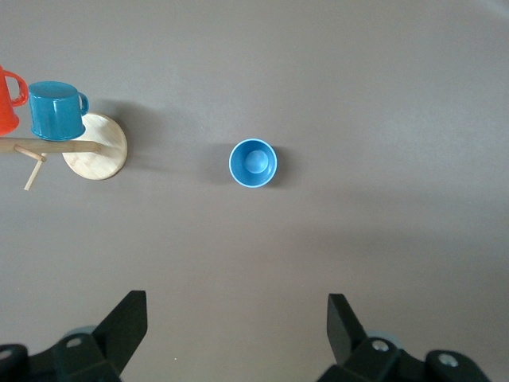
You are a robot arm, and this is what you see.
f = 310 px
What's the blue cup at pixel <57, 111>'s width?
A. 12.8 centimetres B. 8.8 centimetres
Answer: B. 8.8 centimetres
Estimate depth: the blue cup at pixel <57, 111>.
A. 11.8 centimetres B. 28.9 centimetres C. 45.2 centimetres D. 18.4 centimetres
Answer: C. 45.2 centimetres
